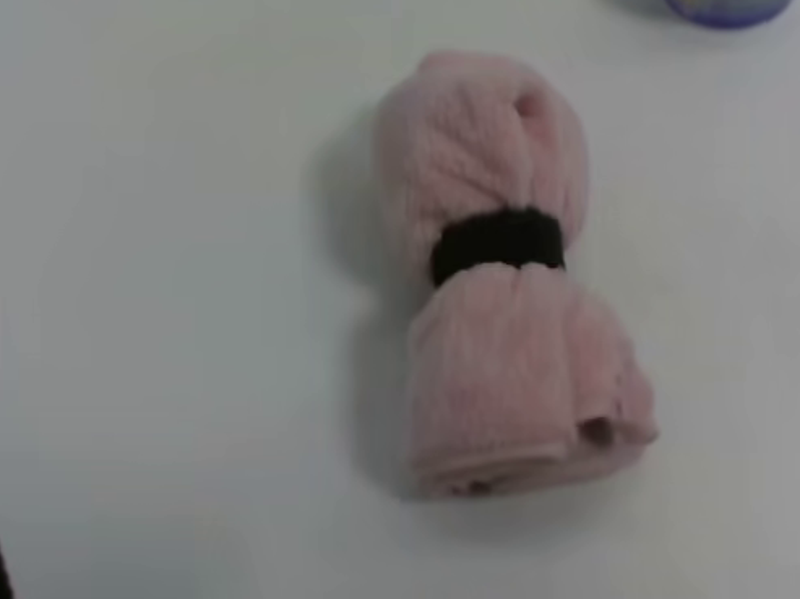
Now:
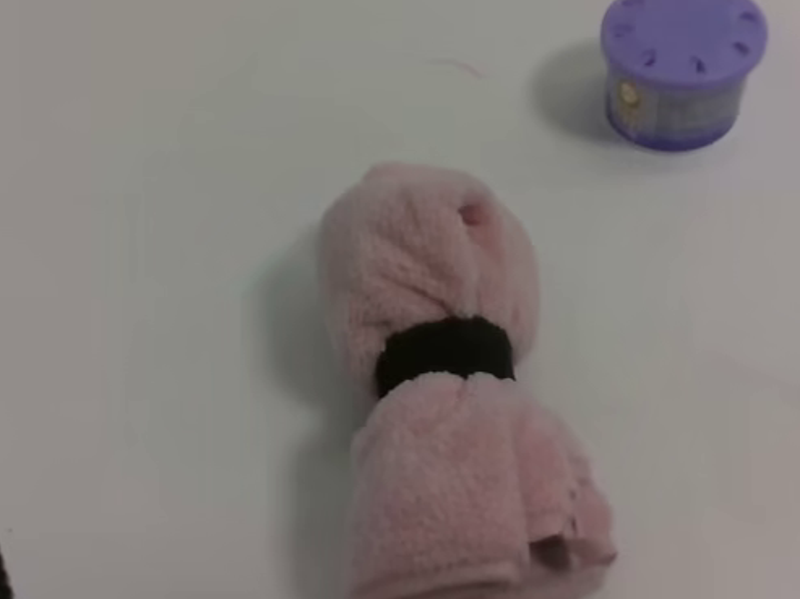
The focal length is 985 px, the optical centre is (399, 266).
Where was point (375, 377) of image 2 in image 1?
[431, 263]
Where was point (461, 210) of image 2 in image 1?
[516, 103]
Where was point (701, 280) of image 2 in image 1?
[750, 164]
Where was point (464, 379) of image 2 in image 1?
[518, 269]
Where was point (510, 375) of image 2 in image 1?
[560, 262]
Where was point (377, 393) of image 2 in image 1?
[433, 279]
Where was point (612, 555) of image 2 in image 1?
[654, 435]
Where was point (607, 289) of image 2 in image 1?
[656, 173]
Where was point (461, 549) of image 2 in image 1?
[514, 429]
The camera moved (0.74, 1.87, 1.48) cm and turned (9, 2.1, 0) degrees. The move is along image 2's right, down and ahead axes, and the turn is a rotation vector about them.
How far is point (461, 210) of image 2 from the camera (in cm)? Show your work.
Match in image 1: (516, 103)
Lens distortion: small
With the camera's turn undone = (516, 103) rotated by (-9, -2.1, 0) degrees = (478, 260)
Parallax in y = 260 - 210 = 50 px
Pixels from centre = 260 - 266 = -6 px
Depth = (focal length × move down - pixels from centre × move ahead) / parallax = (985 × 1.87 - (-6) × 1.48) / 50 = (1841.95 - (-8.88)) / 50 = 1850.83 / 50 = 37.0 cm
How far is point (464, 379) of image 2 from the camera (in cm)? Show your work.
Match in image 1: (518, 269)
Lens distortion: small
With the camera's turn undone = (518, 269) rotated by (-9, -2.1, 0) degrees = (483, 425)
Parallax in y = 425 - 379 = 46 px
Pixels from centre = 425 - 266 = 159 px
Depth = (focal length × move down - pixels from centre × move ahead) / parallax = (985 × 1.87 - 159 × 1.48) / 46 = (1841.95 - 235.32) / 46 = 1606.63 / 46 = 34.9 cm
